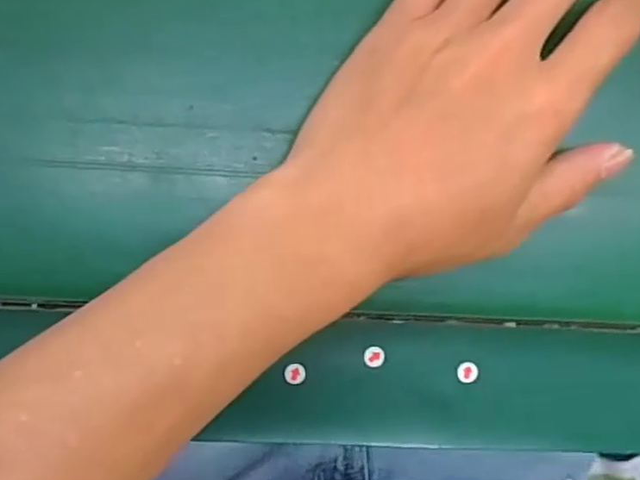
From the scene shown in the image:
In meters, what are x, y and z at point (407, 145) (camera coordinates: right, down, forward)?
(0.026, -0.029, 0.206)

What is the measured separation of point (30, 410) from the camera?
0.176m

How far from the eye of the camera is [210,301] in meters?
0.189

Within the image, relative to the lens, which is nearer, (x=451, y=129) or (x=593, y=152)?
(x=451, y=129)

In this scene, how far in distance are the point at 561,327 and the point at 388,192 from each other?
11.7 centimetres

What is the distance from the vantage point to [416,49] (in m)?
0.223

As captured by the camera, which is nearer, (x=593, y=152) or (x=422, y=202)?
(x=422, y=202)

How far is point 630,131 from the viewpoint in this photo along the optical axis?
10.84 inches

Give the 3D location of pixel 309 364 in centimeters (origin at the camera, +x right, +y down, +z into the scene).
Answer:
(-0.6, 5.0, 24.2)

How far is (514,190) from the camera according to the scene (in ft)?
0.717

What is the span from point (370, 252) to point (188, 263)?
5.9 centimetres

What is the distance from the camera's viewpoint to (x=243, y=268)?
191 millimetres

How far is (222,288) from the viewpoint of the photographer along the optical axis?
0.190 m

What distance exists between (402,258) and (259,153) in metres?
0.071

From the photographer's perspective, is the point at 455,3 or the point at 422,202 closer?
the point at 422,202

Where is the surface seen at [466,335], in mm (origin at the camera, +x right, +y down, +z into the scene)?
(57, 40, 257)

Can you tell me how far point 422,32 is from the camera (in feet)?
0.740

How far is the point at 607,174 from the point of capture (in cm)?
25.3

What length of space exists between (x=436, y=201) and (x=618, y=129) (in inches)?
4.34

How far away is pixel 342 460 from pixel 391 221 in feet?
0.857

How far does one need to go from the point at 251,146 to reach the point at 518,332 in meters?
0.132
